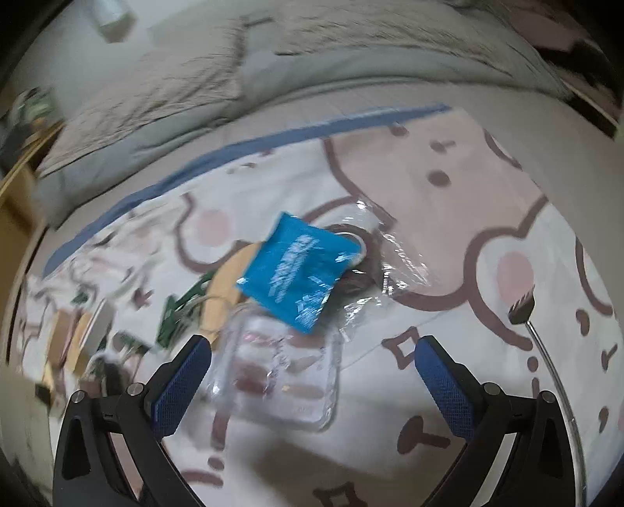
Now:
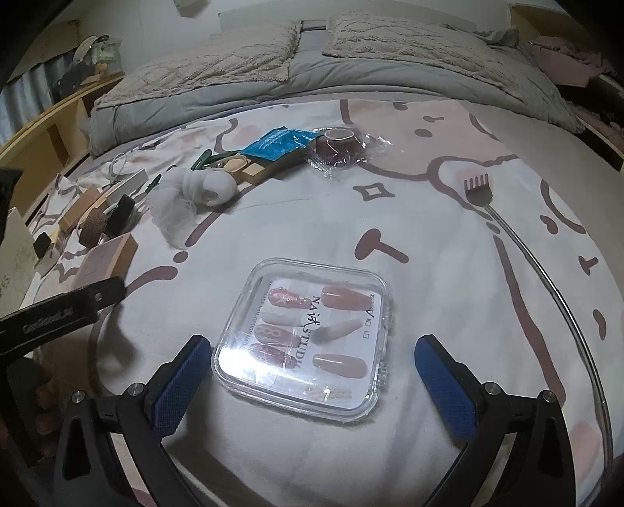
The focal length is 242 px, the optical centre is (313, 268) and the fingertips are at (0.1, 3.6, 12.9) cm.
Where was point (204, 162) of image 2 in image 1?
[174, 313]
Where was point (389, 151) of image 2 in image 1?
[408, 239]
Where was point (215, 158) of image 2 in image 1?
[186, 299]
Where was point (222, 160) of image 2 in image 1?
[196, 298]
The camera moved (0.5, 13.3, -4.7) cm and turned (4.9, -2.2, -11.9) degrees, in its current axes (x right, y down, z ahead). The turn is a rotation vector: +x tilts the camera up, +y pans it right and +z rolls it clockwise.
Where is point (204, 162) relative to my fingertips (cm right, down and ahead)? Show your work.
In image 1: (174, 313)
Lens distortion: too large to triangulate
Depth ≈ 21.0 cm
Right of the camera ≈ -11.1 cm
Down from the camera ≈ -10.8 cm
From the fingertips = (right, down, depth) - fingertips = (-11.1, -10.8, 21.0) - (0.1, 3.6, 12.9) = (-11.2, -14.4, 8.1) cm
Between the fingers? no
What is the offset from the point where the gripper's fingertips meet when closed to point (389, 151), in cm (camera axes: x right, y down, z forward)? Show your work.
In image 1: (408, 239)
Lens distortion: too large to triangulate
Depth ≈ 22.0 cm
Right of the camera ≈ 7.8 cm
Down from the camera ≈ -12.1 cm
From the fingertips = (right, down, depth) - fingertips = (7.8, -12.1, 22.0) - (0.1, 3.6, 12.9) = (7.7, -15.7, 9.1) cm
Between the fingers? no
